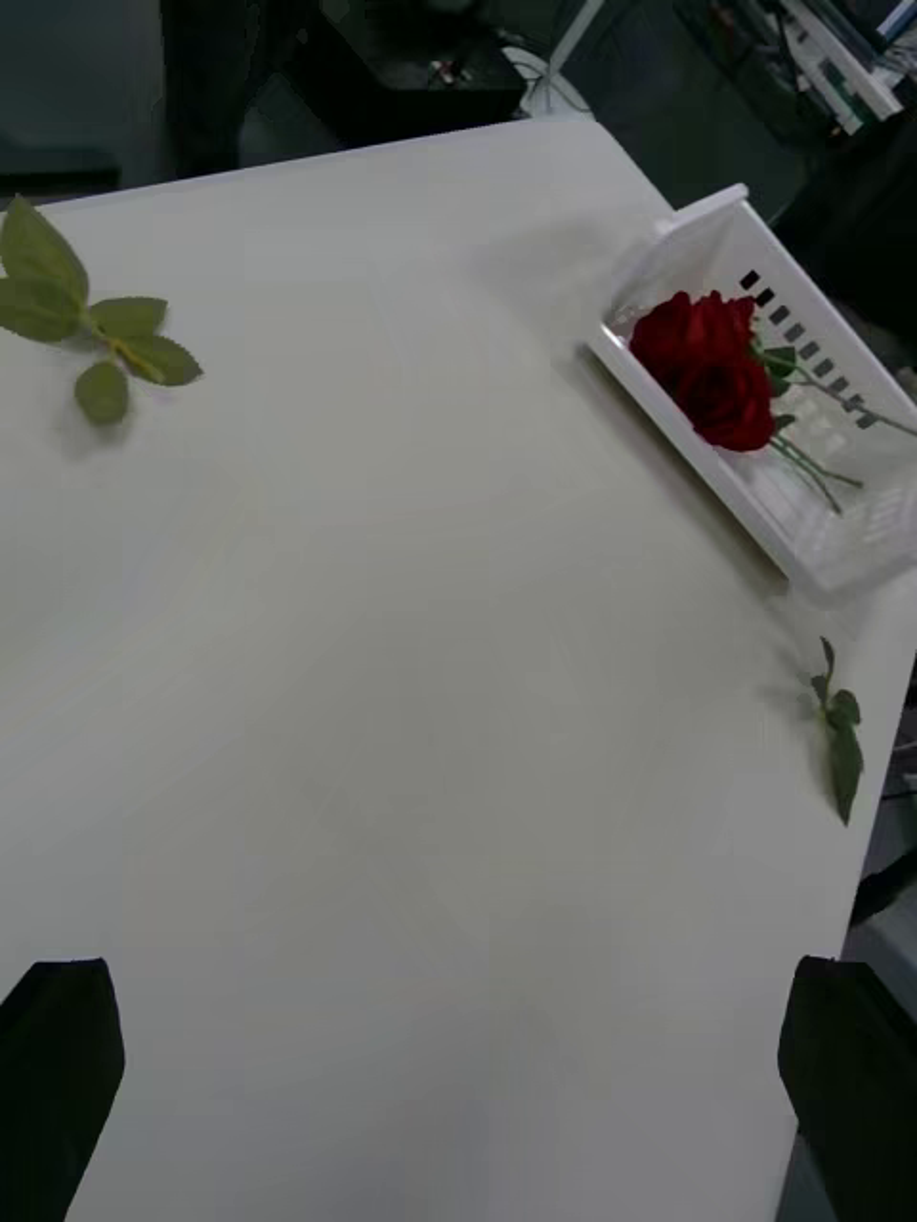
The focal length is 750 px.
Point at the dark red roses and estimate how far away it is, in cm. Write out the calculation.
Pixel: (709, 369)
Opposite edges: (648, 372), (765, 372)
Size in pixels = 765 - 648 = 117 px
Physical size ≈ 10.6 cm
Distance = focal length · physical size / size in pixels = 750 · 10.6 / 117 = 67.9 cm
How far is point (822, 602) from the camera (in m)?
0.687
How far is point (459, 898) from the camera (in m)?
0.401
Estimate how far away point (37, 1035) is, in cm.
8.6
